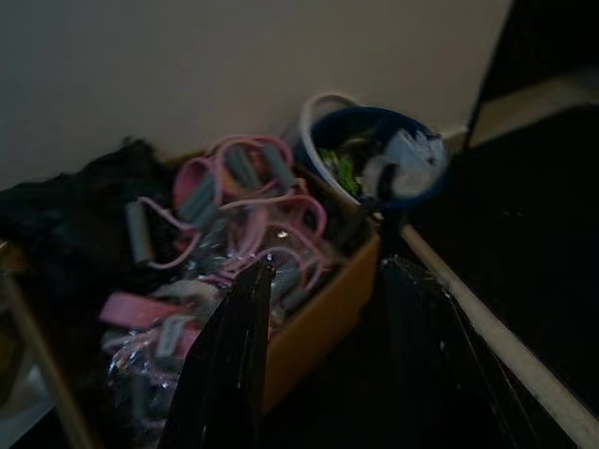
Input: What's the as-the-crow-flies distance from pixel column 211, row 198 to pixel column 68, row 254 (m)? Just the number.
Output: 0.223
Input: I'd like to know the distance between pixel column 210, row 157 and pixel column 367, row 243. Answer in m. Just the number.
Output: 0.326
Input: Quick check: how far is pixel column 358, row 232 from pixel column 379, row 181 (m)? Just the number.
Output: 0.181
Input: Find which of pixel column 135, row 282 and pixel column 379, row 181 lies farther from the camera.
Output: pixel column 379, row 181
